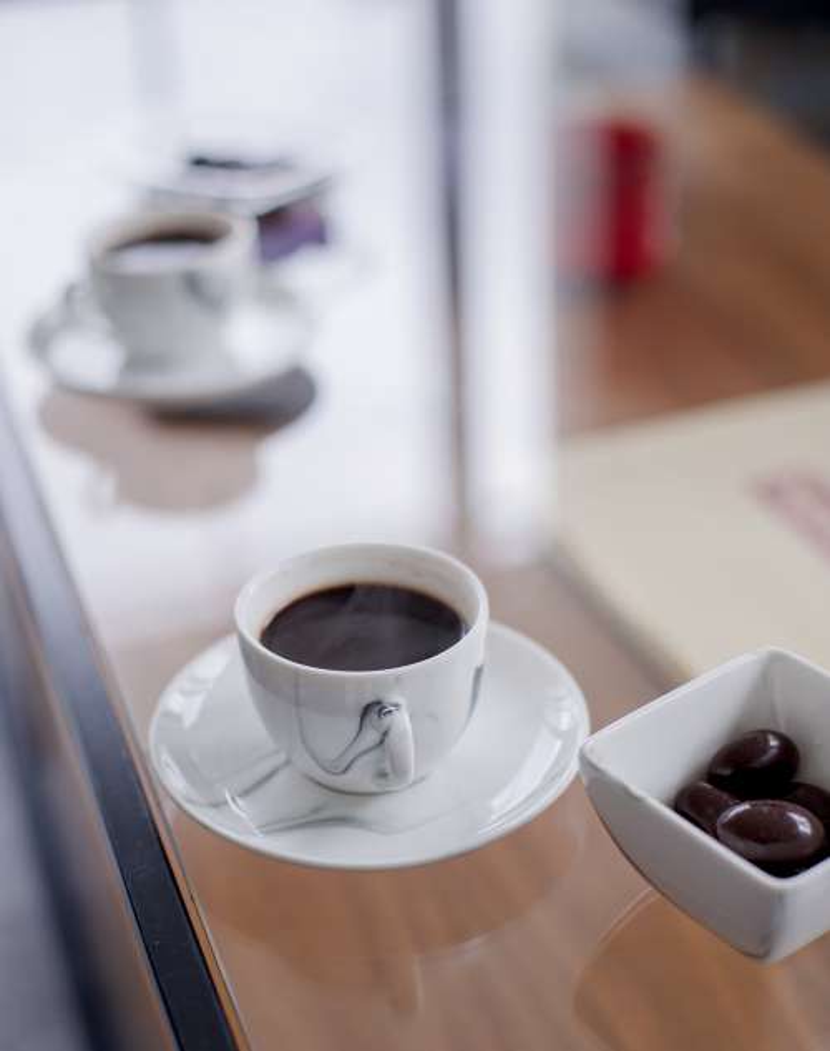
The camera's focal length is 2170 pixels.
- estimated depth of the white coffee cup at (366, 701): 59.0 cm
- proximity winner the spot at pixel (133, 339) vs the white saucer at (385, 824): the white saucer at (385, 824)
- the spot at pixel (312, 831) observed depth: 60.5 cm
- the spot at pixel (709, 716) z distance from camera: 60.4 cm
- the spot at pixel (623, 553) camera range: 75.5 cm
